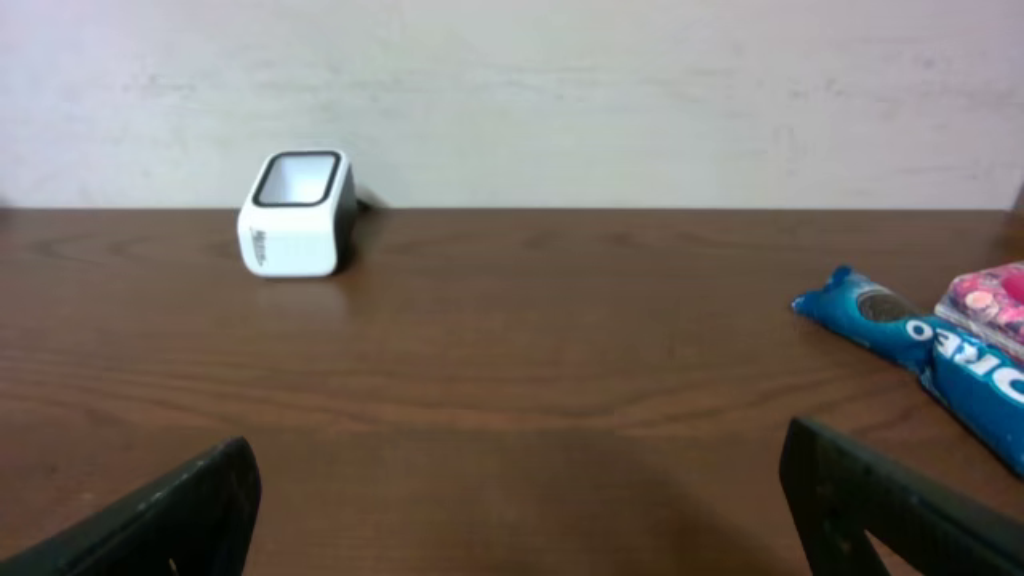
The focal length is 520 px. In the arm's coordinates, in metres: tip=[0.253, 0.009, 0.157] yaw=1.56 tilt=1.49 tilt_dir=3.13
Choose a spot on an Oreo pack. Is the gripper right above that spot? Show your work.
Oreo pack: at (968, 373)
Where the gripper would land: below the picture
Error right in the picture ≈ 0.278 m
Error up in the picture ≈ 0.184 m
Picture right, in the arm's axes = (cos(yaw), sin(yaw)) = (cos(1.56), sin(1.56)) = (0.011, 1.000)
Picture up, in the arm's axes = (-sin(yaw), cos(yaw)) = (-1.000, 0.011)
Move = error right × picture right + error up × picture up = 0.278 × (0.011, 1.000) + 0.184 × (-1.000, 0.011) = (-0.181, 0.280) m
Goal = tip + move = (0.253, 0.009) + (-0.181, 0.280) = (0.072, 0.289) m
Distance to move = √((-0.181)² + 0.280²) = 0.333 m
Lined up (within 0.02 m)? 0.333 ≥ 0.02, so no
